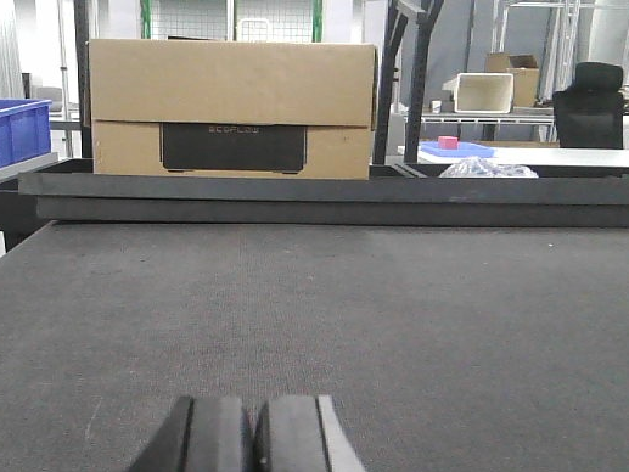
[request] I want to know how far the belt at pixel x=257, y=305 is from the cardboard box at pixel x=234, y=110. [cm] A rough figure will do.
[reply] 43
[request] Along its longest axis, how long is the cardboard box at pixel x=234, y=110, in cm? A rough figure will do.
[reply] 45
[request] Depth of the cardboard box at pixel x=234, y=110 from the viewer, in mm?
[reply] 959
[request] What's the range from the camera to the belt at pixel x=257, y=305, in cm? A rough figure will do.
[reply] 64
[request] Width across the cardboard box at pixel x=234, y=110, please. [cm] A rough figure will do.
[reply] 21
